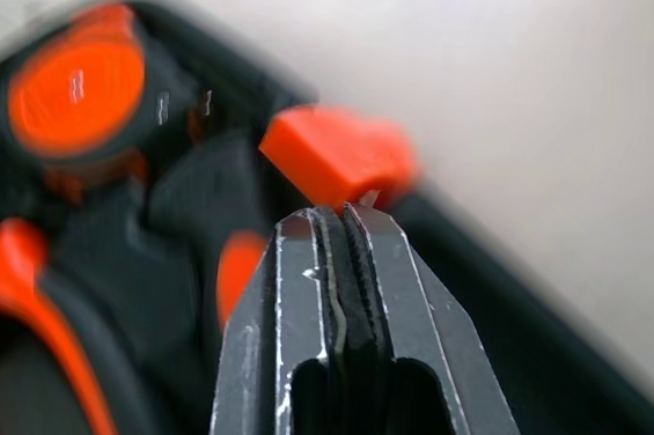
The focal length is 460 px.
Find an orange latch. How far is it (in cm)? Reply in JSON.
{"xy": [340, 153], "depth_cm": 10.0}
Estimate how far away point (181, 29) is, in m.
0.157
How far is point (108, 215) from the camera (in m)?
0.135
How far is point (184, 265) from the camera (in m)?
0.119
